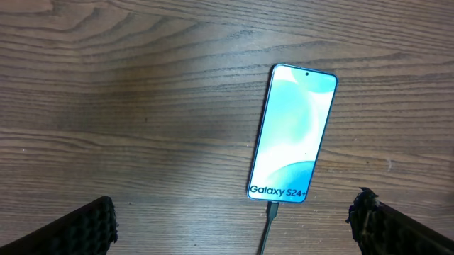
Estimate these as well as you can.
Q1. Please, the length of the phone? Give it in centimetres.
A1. 15.6

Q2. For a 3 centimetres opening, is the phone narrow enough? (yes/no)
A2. No

